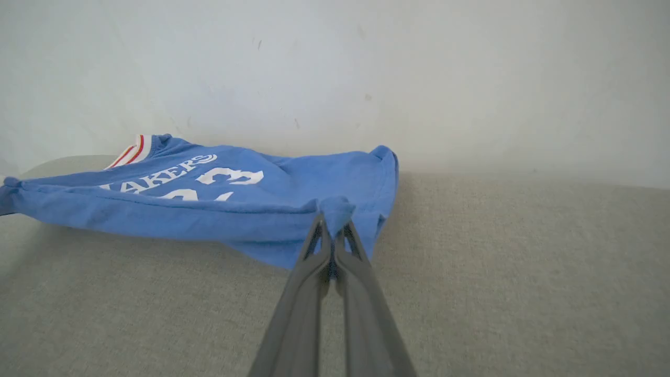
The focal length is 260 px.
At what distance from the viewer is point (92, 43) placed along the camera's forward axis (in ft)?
1.421

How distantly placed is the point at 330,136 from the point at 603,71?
37.6cm

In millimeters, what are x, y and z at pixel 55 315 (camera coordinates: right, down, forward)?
(-254, 118, 223)

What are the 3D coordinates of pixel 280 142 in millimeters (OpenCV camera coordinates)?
(-100, -86, 496)

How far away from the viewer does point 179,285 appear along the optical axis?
0.765 feet

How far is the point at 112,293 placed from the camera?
0.234 meters

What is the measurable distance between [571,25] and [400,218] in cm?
29.1

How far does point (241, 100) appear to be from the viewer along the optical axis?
0.449 metres

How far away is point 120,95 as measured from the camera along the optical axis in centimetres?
50.5

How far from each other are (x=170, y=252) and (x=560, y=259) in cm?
37.1

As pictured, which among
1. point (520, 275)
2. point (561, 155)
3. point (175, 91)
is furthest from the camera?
point (175, 91)

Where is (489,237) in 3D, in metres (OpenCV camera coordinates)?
(0.150, 0.049, 0.244)

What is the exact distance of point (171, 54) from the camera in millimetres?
415

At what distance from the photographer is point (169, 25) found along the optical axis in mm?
381

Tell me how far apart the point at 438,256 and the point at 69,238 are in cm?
41.9

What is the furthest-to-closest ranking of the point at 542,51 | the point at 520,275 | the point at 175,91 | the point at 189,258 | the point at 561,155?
the point at 175,91 > the point at 561,155 > the point at 542,51 > the point at 189,258 > the point at 520,275

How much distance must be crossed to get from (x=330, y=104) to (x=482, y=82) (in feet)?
0.712

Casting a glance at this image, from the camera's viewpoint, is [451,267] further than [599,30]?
No

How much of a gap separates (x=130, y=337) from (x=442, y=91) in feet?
1.437

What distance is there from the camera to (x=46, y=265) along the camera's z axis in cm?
27.2

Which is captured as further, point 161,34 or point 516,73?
point 161,34

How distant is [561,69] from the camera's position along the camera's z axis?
0.306 m

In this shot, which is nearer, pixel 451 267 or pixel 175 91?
pixel 451 267
